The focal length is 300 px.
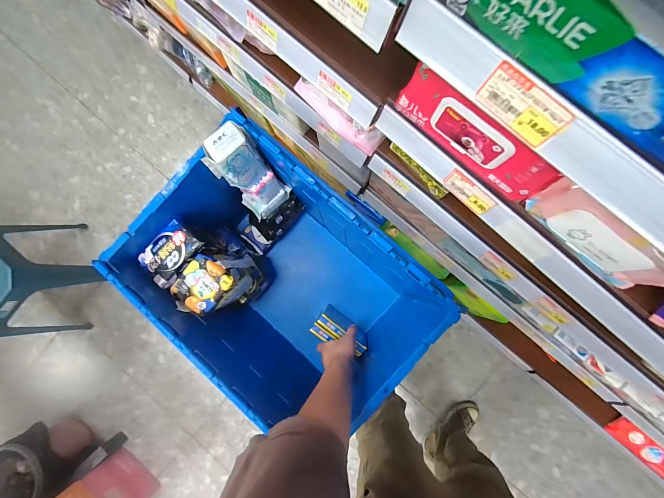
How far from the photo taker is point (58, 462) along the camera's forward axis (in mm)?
1310

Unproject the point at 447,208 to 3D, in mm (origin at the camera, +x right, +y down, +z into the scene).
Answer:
(218, -77, 569)

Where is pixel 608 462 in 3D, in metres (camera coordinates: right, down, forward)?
(1.261, 0.971, 1.377)

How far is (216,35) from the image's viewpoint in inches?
26.99

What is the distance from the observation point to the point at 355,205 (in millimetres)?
1009

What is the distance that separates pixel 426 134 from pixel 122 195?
5.537 feet

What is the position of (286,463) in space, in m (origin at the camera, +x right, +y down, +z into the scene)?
(-0.051, 0.239, 0.336)

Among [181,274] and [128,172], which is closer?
[181,274]

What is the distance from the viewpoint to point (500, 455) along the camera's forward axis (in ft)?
4.658

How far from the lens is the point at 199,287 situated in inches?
25.29

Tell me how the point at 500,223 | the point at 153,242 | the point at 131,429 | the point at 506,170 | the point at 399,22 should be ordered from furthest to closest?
the point at 131,429 → the point at 153,242 → the point at 500,223 → the point at 506,170 → the point at 399,22

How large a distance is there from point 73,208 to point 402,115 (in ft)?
6.209

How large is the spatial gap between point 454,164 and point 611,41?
0.223m

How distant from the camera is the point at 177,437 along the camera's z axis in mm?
1455

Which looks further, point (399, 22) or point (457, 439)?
point (457, 439)

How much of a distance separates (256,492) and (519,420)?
155.5cm

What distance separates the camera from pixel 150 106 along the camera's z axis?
152.4 centimetres

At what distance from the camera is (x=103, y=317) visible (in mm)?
1510

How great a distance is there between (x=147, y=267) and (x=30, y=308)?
1514 mm

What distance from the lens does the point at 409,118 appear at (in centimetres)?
39.7

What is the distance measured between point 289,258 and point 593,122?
0.794 m

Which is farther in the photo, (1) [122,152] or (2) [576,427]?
(1) [122,152]

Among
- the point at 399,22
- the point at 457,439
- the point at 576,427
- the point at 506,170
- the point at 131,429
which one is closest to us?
the point at 399,22
